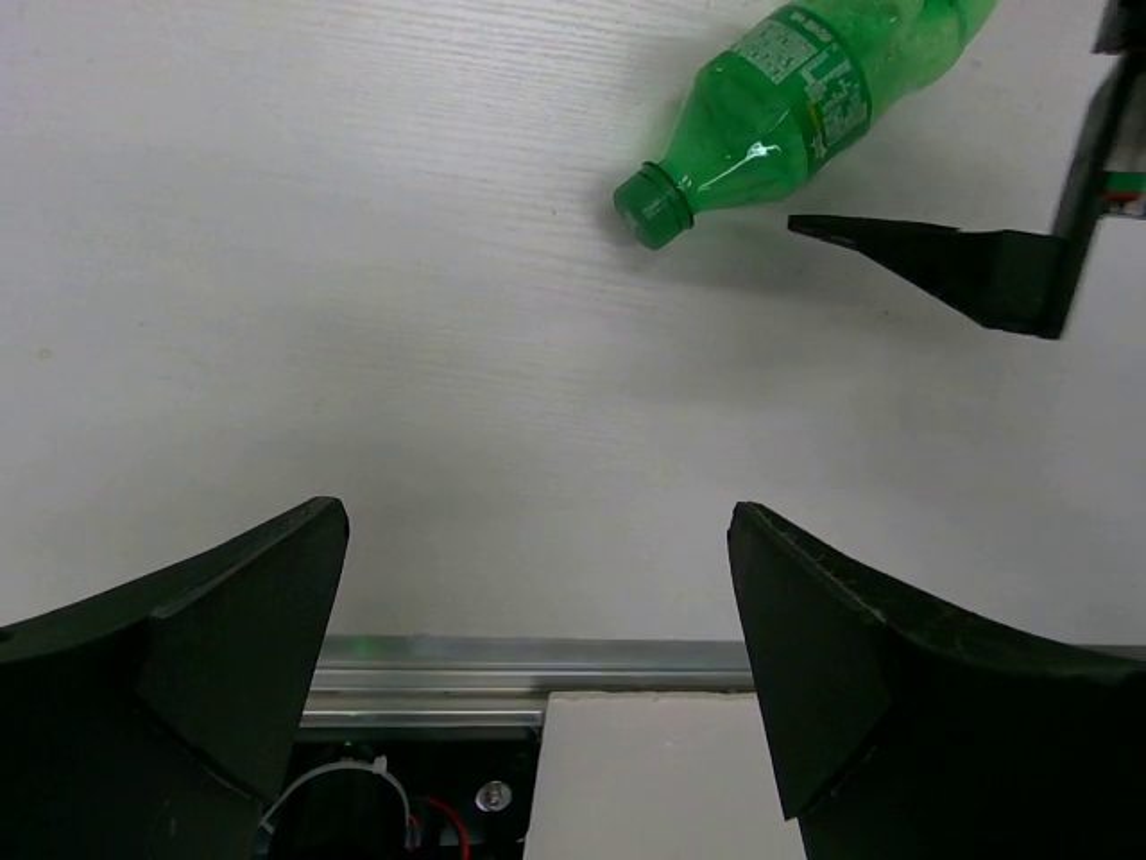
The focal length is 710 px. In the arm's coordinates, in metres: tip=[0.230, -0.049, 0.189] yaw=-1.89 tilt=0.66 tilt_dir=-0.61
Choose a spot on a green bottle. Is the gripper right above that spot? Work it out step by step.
Green bottle: pixel (801, 88)
Spot straight below the gripper: (466, 376)
Gap right in the picture ≈ 0.119 m
Gap up in the picture ≈ 0.111 m
Picture right, in the arm's axes = (cos(yaw), sin(yaw)) = (cos(-1.89), sin(-1.89)) = (-0.314, -0.949)
Picture up, in the arm's axes = (-sin(yaw), cos(yaw)) = (0.949, -0.314)
Move = gap right * picture right + gap up * picture up = 0.119 * (-0.314, -0.949) + 0.111 * (0.949, -0.314) = (0.068, -0.148) m
Goal = tip + move = (0.230, -0.049) + (0.068, -0.148) = (0.298, -0.197) m
Length of the move = sqrt(0.068^2 + (-0.148)^2) = 0.163 m
Lined up (within 0.02 m)? 0.163 >= 0.02, so no
